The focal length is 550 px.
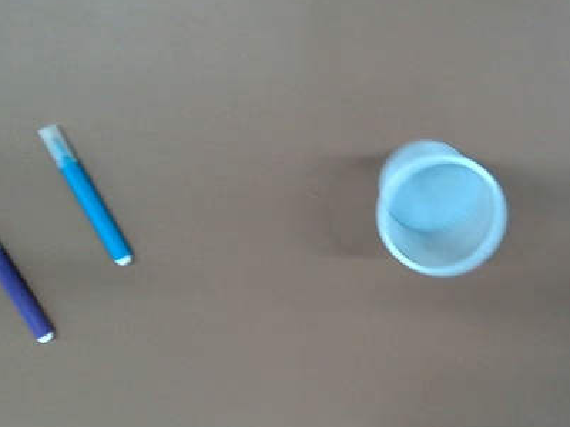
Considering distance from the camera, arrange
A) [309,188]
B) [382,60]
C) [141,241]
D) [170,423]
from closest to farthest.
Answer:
[382,60]
[309,188]
[141,241]
[170,423]

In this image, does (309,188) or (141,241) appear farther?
(141,241)

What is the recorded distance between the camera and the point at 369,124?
47.3 cm

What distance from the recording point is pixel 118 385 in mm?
570

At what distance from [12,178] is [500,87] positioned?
0.435 meters

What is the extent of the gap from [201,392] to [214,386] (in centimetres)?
1.5

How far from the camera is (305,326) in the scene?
529 millimetres

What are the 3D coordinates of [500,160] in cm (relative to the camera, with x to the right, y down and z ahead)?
(18.8, -4.7, 46.6)

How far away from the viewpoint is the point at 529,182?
0.468 metres

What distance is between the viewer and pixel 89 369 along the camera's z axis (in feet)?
1.869

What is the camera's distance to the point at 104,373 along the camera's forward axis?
22.39 inches

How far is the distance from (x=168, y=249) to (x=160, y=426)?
197 millimetres

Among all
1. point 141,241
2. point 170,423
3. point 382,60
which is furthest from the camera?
point 170,423

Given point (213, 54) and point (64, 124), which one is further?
point (64, 124)

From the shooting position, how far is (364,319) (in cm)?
52.0

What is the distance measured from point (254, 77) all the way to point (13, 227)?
0.263m

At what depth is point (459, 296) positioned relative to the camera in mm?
502

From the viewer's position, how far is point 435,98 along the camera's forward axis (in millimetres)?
461

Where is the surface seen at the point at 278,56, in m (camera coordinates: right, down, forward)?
(-0.004, -0.129, 0.469)

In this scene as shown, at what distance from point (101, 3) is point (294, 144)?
0.189 metres

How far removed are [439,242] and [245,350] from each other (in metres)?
0.221

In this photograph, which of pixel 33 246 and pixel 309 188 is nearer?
pixel 309 188

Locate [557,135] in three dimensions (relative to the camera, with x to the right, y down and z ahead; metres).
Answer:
(0.234, -0.068, 0.454)
